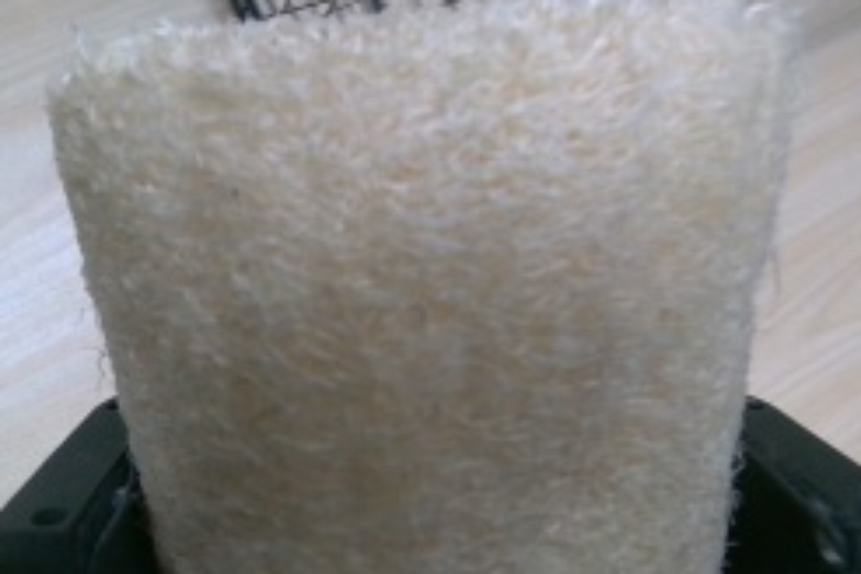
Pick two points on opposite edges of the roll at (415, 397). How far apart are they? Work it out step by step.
Actual size ~ 5.3 cm
Opposite edges: (120, 397), (743, 397)
Size in the image = 743 - 120 = 623 px
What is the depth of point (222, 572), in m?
0.07
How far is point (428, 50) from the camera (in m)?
0.05
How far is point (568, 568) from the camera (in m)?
0.06
